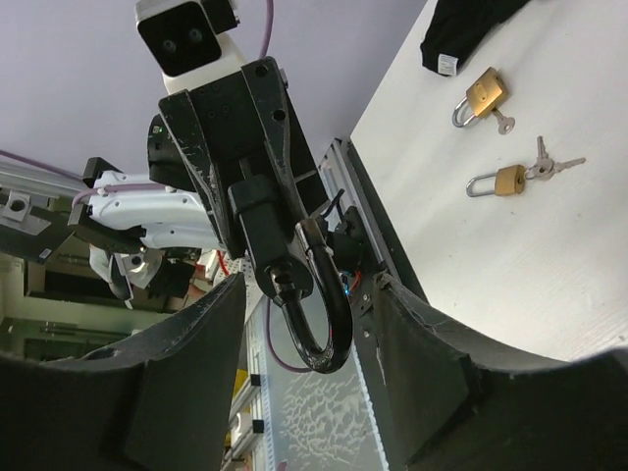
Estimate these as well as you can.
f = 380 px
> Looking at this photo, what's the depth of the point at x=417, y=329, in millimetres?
90
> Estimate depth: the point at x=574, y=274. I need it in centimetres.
32.5
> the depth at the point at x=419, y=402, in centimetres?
8.1
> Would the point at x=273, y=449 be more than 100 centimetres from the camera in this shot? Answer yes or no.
No.
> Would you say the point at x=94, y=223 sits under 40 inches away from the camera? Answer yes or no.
Yes.
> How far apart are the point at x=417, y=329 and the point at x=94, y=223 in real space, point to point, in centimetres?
46.9
